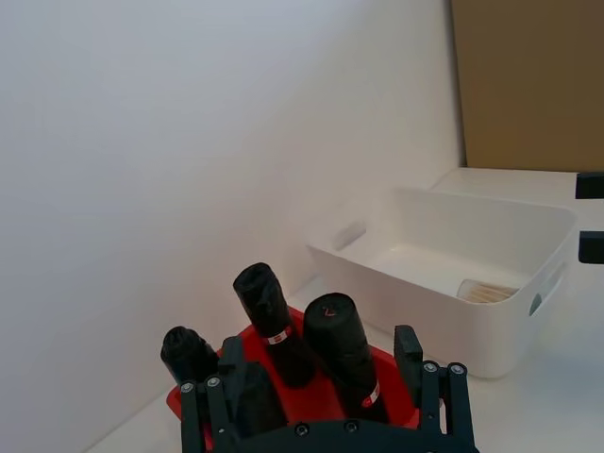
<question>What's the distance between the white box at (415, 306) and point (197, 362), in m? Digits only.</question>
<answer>0.226</answer>
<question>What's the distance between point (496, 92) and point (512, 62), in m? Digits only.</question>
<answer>0.063</answer>
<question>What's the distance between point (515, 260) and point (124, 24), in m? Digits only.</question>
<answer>0.559</answer>
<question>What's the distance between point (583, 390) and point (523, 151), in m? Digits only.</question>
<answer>0.567</answer>
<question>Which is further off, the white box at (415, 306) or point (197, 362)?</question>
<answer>white box at (415, 306)</answer>
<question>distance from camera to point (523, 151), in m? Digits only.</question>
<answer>0.783</answer>
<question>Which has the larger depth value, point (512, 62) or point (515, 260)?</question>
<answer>point (512, 62)</answer>
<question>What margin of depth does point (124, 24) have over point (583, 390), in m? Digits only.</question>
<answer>0.058</answer>
